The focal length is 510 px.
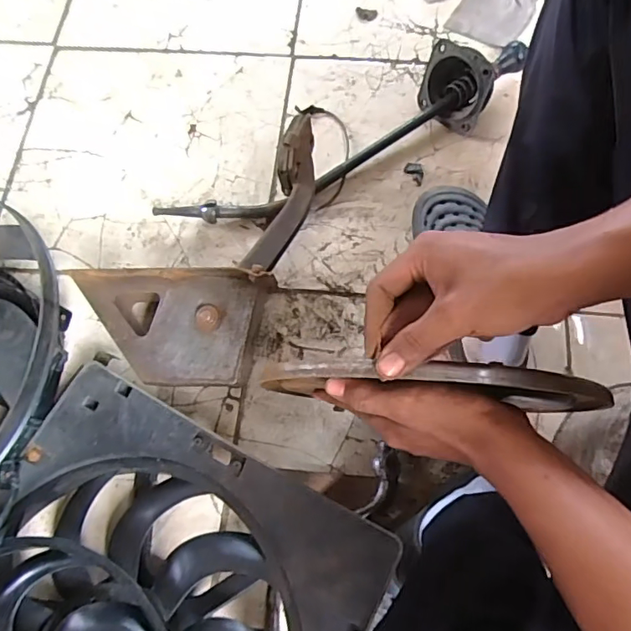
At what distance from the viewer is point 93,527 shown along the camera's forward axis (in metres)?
0.587

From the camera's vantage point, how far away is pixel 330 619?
0.470 m

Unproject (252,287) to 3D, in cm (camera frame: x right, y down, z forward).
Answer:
(-7.5, -3.3, 60.5)

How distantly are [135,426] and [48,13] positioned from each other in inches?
27.77

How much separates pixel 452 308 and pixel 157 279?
40.4cm

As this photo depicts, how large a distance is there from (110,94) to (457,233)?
2.199 feet

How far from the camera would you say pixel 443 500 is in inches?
20.35

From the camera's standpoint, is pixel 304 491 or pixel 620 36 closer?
pixel 620 36

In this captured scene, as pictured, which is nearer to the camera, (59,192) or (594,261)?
(594,261)

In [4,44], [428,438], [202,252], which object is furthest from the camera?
[4,44]

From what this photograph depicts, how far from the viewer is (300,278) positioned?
2.257 ft

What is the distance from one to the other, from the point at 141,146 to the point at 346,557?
24.51 inches

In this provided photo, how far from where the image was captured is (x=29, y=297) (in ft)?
2.001

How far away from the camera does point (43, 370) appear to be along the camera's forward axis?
55.7 centimetres

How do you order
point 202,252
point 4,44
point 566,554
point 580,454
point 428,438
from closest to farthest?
point 566,554
point 428,438
point 580,454
point 202,252
point 4,44

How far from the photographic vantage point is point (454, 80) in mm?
725

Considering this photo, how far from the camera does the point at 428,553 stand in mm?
465

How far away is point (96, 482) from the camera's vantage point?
0.562 m

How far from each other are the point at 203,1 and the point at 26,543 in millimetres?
818

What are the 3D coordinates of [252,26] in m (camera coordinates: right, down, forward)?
(-0.101, -0.464, 0.816)

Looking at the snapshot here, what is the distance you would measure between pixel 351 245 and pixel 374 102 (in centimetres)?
24.4

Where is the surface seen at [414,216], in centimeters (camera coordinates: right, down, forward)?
(13.1, -13.1, 67.5)
